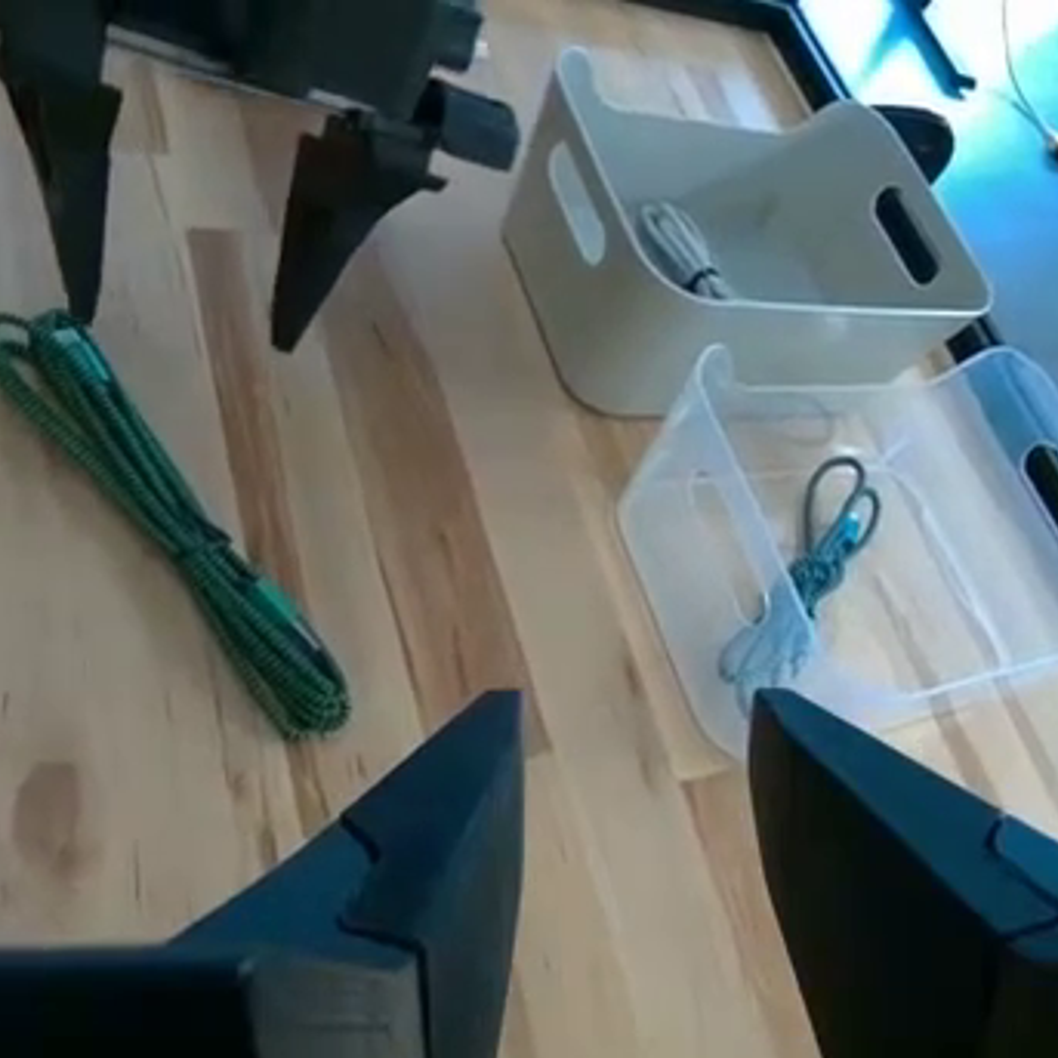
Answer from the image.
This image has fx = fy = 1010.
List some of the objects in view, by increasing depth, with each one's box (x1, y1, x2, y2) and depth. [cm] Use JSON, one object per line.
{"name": "blue cable bundle", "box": [719, 457, 882, 713], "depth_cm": 32.1}
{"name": "white cable bundle", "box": [635, 200, 734, 299], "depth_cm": 48.7}
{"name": "white plastic bin", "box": [503, 49, 990, 416], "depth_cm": 52.0}

